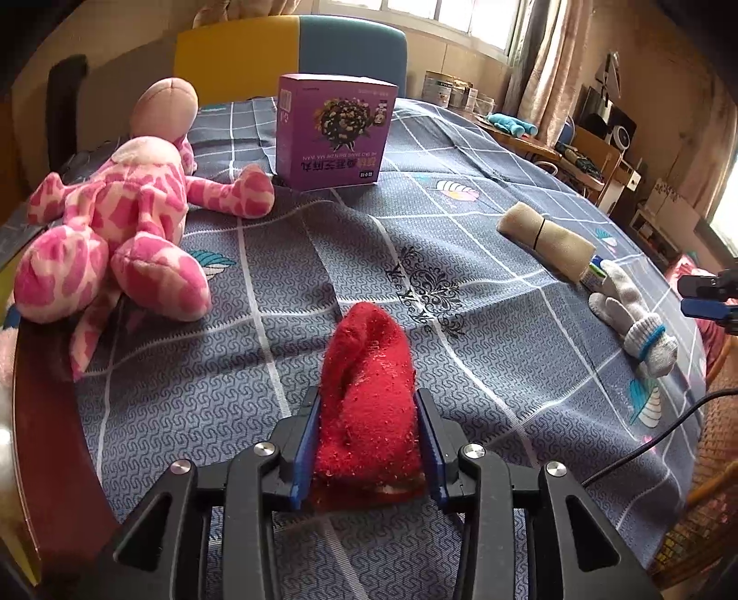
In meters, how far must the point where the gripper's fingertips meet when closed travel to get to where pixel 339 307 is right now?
0.054

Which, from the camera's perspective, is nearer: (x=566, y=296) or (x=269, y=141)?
(x=566, y=296)

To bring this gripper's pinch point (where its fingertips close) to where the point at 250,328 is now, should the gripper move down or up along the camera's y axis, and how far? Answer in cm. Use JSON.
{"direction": "up", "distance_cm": 3.1}

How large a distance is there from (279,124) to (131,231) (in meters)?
0.184

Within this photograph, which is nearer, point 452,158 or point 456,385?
point 456,385

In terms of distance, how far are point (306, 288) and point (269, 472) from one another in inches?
4.58

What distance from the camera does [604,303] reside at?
205 millimetres

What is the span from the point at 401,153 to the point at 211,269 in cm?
36.8

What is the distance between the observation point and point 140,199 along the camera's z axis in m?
0.111

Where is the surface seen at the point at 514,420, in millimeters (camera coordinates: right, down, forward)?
(73, 48, 121)

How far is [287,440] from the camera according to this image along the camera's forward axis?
3.24 inches

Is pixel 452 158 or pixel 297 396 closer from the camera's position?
pixel 297 396

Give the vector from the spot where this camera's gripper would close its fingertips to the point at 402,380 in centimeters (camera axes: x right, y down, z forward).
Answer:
(1.5, -1.1, -1.8)

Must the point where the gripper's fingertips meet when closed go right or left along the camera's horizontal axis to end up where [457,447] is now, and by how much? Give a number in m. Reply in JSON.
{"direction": "right", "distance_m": 0.029}

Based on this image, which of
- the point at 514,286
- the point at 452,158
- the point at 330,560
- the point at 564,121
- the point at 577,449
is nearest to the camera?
the point at 330,560

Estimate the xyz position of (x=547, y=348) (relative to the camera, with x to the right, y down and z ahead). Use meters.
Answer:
(0.125, 0.018, 0.168)

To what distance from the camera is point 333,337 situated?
120mm

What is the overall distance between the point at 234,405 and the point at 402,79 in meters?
1.056

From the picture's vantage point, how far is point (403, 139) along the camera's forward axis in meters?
0.427

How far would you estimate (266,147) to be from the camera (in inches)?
15.33

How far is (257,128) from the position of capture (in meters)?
0.426

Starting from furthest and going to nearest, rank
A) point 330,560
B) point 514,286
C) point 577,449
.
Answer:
point 514,286 > point 577,449 > point 330,560

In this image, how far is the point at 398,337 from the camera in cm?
13.1

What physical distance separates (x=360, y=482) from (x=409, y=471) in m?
0.018

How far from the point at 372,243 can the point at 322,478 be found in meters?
0.155

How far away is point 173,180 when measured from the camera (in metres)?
0.135

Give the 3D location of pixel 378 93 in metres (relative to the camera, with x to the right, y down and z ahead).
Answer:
(0.011, -0.213, 0.201)
